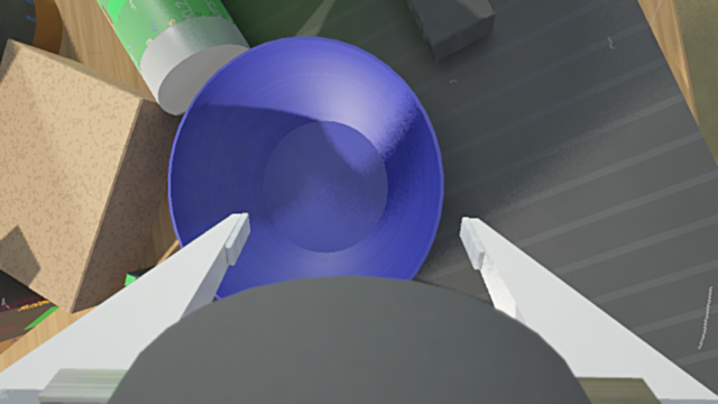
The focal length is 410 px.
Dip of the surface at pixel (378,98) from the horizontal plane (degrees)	52°
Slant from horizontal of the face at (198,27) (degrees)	41°
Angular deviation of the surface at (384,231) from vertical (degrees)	45°
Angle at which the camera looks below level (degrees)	75°
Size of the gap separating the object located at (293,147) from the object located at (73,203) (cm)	2.5 centimeters
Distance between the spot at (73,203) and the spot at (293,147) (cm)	10.6 centimeters
